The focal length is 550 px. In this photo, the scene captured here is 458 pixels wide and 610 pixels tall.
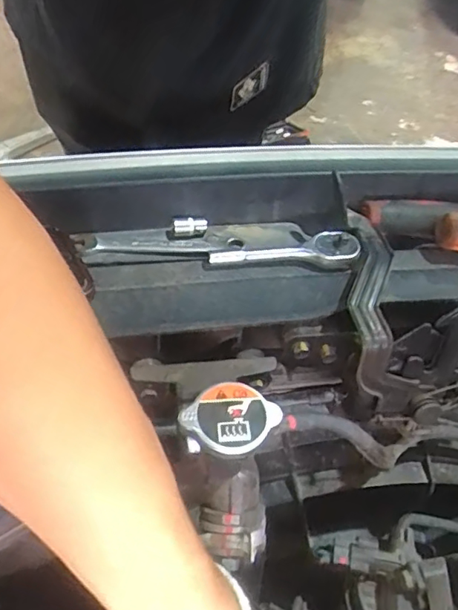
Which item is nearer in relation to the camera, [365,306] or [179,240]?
[365,306]

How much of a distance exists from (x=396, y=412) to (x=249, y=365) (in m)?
0.107

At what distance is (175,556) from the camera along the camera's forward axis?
23.0 centimetres

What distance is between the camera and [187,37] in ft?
1.851

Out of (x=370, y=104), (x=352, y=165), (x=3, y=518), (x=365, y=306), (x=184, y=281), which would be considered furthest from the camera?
(x=370, y=104)

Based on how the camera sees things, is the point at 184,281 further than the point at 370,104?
No

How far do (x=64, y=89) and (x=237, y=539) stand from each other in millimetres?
531

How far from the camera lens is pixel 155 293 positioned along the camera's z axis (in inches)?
14.51

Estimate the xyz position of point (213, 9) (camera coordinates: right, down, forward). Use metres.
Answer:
(-0.014, -0.264, 0.492)

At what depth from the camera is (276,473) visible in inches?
16.81

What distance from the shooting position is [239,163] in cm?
40.8

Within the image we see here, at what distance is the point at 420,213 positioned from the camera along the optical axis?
1.373 feet

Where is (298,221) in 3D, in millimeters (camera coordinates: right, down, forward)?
(55, -66, 435)

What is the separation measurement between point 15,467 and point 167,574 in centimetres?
7.6

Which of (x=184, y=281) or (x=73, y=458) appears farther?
(x=184, y=281)

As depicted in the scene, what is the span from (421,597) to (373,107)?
2.038m

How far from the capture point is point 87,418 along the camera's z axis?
0.227 m

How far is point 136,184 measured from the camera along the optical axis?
0.396 metres

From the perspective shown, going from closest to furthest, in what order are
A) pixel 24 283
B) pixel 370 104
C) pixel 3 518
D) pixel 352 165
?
pixel 24 283 → pixel 3 518 → pixel 352 165 → pixel 370 104

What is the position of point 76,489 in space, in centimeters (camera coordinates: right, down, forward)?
(-6.2, 7.5, 22.6)

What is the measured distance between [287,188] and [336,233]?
53 mm

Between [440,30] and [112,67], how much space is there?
2.246 metres

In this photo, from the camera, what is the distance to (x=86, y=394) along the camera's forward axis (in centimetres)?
22.9
